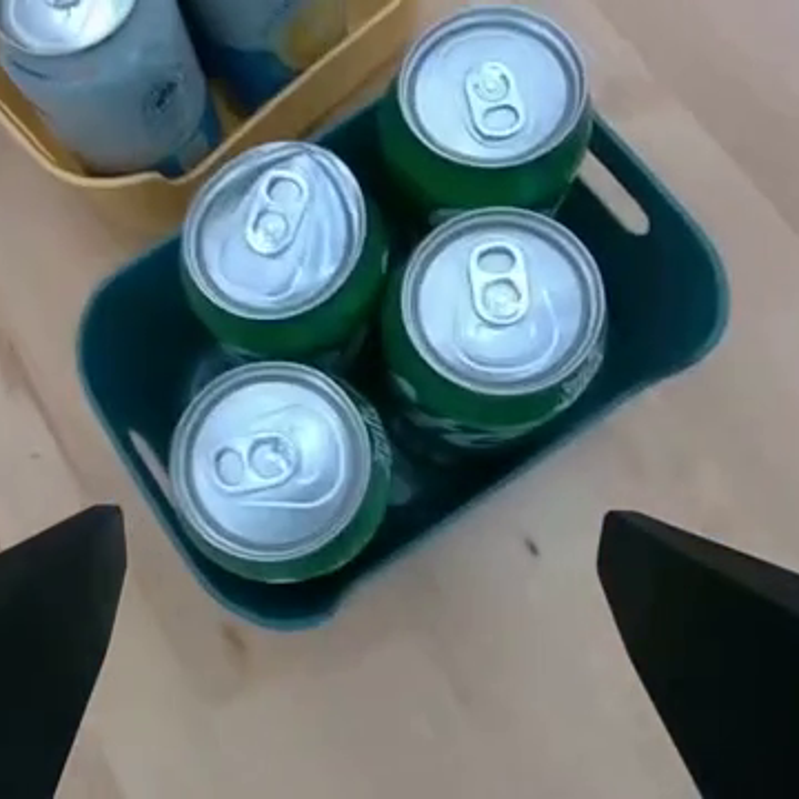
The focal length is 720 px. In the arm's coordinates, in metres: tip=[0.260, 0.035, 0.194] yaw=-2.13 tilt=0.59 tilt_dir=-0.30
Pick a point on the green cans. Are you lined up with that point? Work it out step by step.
Green cans: at (360, 529)
Spot straight below the gripper: (399, 544)
Error right in the picture ≈ -0.007 m
Error up in the picture ≈ 0.002 m
Picture right, in the arm's axes = (cos(yaw), sin(yaw)) = (cos(-2.13), sin(-2.13)) = (-0.531, -0.848)
Picture up, in the arm's axes = (-sin(yaw), cos(yaw)) = (0.848, -0.531)
Move = error right × picture right + error up × picture up = -0.007 × (-0.531, -0.848) + 0.002 × (0.848, -0.531) = (0.005, 0.005) m
Goal = tip + move = (0.260, 0.035) + (0.005, 0.005) = (0.265, 0.040) m
Distance to move = √(0.005² + 0.005²) = 0.007 m
Lined up (within 0.02 m)? 0.007 < 0.02, so yes
